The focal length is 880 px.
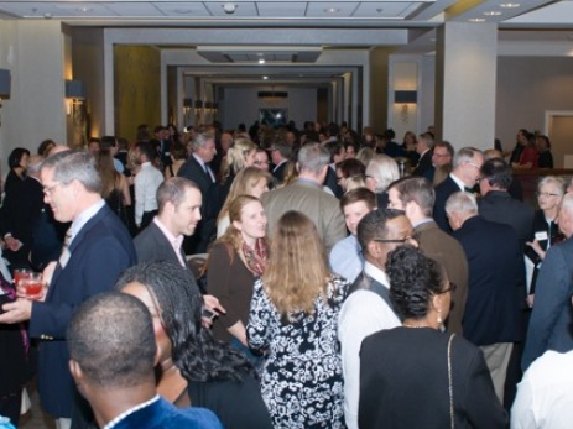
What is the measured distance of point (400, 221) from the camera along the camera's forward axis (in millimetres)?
3516

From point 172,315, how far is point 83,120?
1291 cm

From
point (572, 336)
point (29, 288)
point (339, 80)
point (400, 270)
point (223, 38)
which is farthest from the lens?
point (339, 80)

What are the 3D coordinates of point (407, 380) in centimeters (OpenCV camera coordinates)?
(37, 50, 266)

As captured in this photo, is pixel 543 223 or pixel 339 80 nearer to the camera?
pixel 543 223

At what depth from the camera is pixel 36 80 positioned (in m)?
13.2

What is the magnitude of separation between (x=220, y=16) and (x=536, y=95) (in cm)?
1181

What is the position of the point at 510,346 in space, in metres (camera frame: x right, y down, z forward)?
(1.30, 0.77, 5.11)

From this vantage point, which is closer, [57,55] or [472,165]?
[472,165]

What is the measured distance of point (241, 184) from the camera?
18.1ft

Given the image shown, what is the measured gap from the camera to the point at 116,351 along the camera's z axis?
168 centimetres

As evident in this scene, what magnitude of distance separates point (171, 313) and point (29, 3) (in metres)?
9.43

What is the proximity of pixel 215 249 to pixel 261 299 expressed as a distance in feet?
3.03

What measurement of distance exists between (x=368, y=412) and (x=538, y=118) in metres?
20.1

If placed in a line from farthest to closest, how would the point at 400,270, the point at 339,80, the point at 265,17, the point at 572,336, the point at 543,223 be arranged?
1. the point at 339,80
2. the point at 265,17
3. the point at 543,223
4. the point at 572,336
5. the point at 400,270

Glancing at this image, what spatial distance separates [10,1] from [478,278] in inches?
302

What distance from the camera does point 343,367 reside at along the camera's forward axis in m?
3.31

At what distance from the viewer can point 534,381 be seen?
8.33 ft

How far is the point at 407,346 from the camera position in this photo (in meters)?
2.67

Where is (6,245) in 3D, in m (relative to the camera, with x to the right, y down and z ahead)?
(-2.37, 0.26, 7.40)

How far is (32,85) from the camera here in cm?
1321

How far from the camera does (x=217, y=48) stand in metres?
18.5
